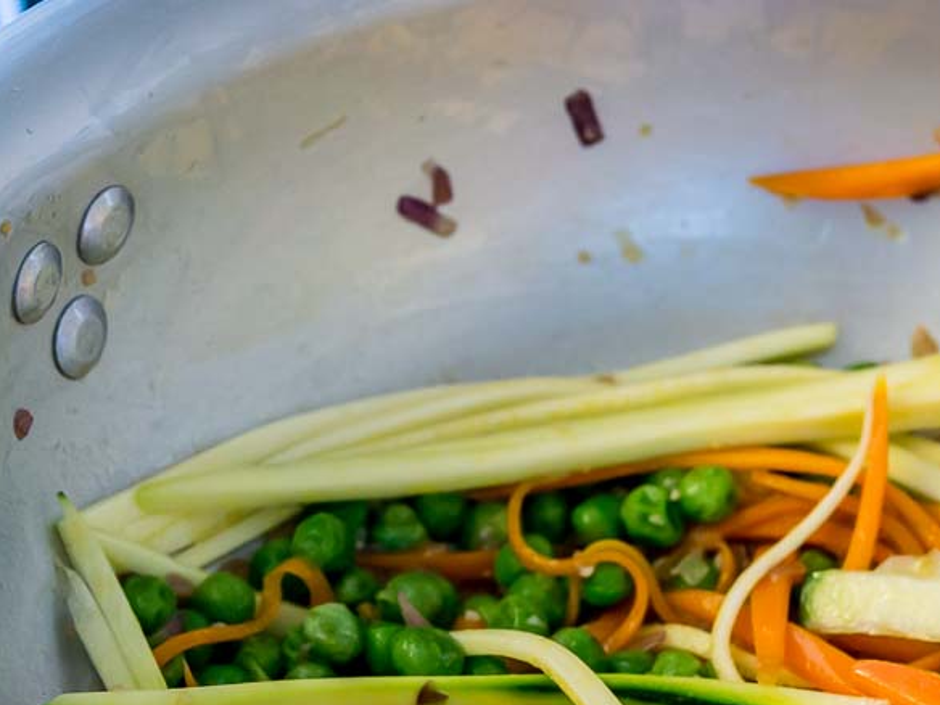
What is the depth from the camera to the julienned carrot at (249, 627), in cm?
47.1
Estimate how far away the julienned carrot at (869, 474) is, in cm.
47.9
